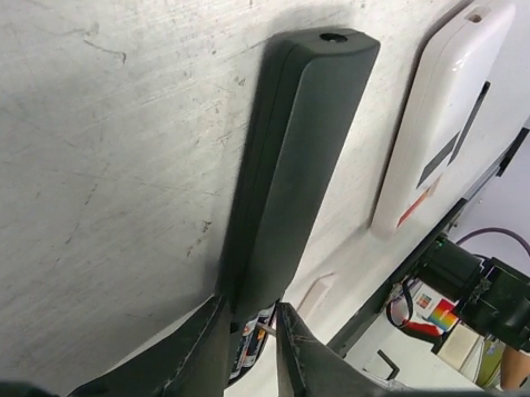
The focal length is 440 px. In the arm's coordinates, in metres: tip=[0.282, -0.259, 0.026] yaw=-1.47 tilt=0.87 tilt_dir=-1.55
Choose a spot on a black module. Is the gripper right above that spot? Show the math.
Black module: at (502, 304)
Where the gripper would land: (241, 301)
Gap right in the picture: about 0.299 m
Gap up in the picture: about -0.292 m
Picture right, in the arm's axes = (cos(yaw), sin(yaw)) = (cos(-1.47), sin(-1.47)) = (0.101, -0.995)
Picture up, in the arm's axes = (-sin(yaw), cos(yaw)) = (0.995, 0.101)
Move = gap right * picture right + gap up * picture up = 0.299 * (0.101, -0.995) + (-0.292) * (0.995, 0.101) = (-0.260, -0.327) m
Goal = tip + move = (0.282, -0.259) + (-0.260, -0.327) = (0.022, -0.586) m
Length of the move = sqrt((-0.260)^2 + (-0.327)^2) = 0.418 m
Lined up (within 0.02 m)? 0.418 >= 0.02, so no
